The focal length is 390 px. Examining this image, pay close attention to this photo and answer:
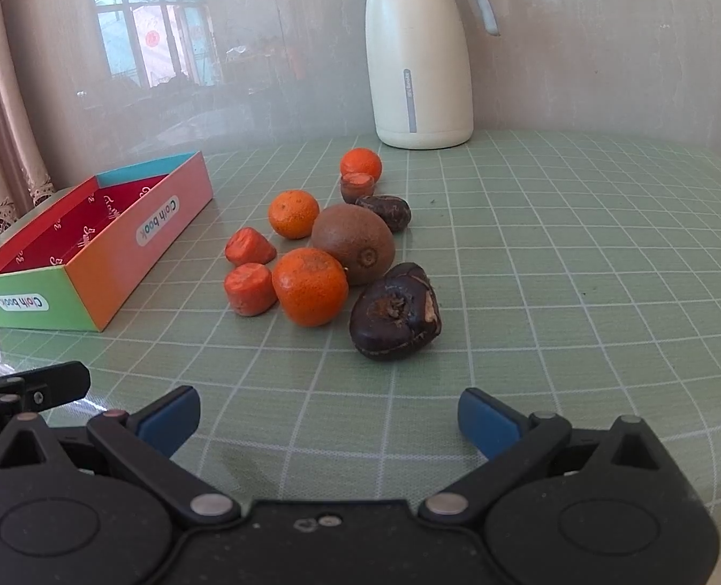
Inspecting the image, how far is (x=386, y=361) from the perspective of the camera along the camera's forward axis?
0.624 ft

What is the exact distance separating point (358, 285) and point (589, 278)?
0.148 metres

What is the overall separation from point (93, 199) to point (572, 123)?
0.673m

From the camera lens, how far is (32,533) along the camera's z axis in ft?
0.115

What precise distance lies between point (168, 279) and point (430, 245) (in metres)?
0.199

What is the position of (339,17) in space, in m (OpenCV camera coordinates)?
(-0.023, -0.397, 0.475)

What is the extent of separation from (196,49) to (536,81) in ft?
1.733

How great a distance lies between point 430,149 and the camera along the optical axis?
1.482ft

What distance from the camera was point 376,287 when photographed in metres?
0.200

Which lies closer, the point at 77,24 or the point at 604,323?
the point at 604,323

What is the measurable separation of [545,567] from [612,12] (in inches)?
26.23

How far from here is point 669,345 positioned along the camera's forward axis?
0.167 meters

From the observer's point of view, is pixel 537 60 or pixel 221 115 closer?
pixel 537 60

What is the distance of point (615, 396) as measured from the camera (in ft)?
0.490

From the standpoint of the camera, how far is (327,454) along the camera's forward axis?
0.147m

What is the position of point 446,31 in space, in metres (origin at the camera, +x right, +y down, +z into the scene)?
(0.104, -0.297, 0.376)

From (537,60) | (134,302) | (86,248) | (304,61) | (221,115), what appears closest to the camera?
(86,248)

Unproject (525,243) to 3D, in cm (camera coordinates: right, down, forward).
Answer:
(11.8, -3.5, 26.6)

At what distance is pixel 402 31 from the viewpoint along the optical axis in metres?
0.378

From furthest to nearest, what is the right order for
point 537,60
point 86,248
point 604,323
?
point 537,60, point 86,248, point 604,323

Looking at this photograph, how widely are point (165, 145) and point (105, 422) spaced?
691 millimetres

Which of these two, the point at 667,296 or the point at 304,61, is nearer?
the point at 667,296

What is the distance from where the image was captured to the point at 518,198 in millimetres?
326
